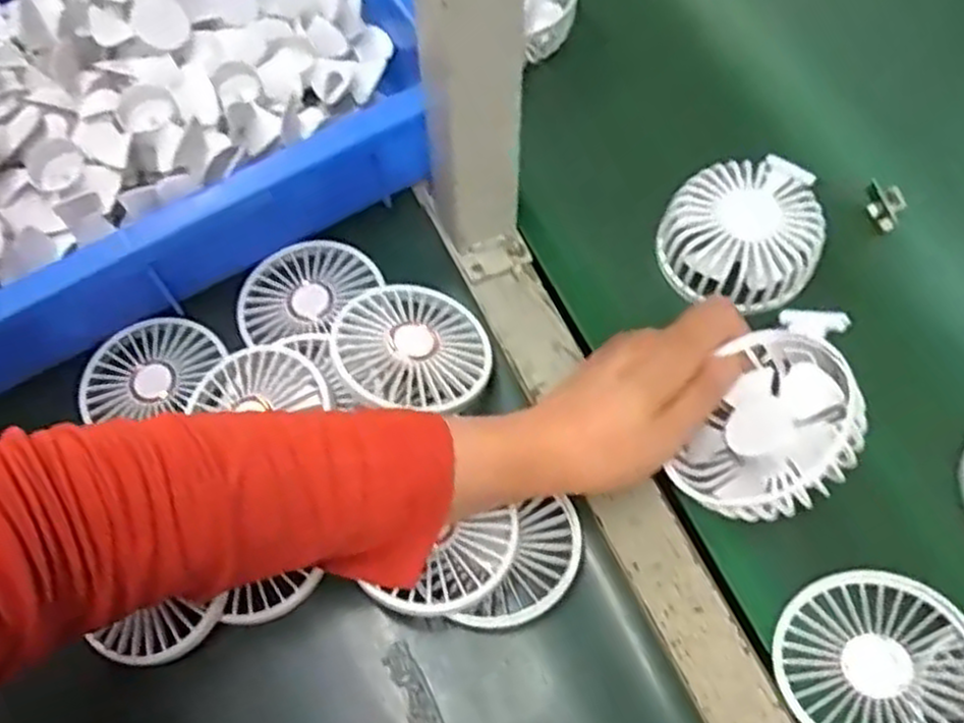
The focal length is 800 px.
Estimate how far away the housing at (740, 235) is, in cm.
46.0
